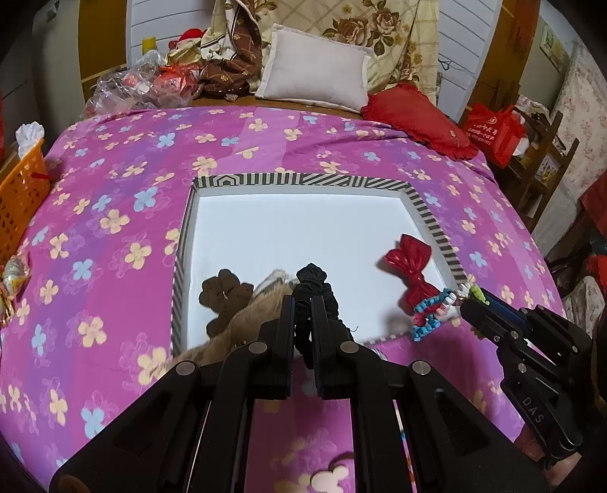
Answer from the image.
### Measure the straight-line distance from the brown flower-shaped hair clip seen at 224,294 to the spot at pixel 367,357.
It's about 6.5 inches.

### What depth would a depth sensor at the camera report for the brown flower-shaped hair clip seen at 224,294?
About 8.2 inches.

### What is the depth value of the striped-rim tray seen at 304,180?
Approximately 12.5 inches.

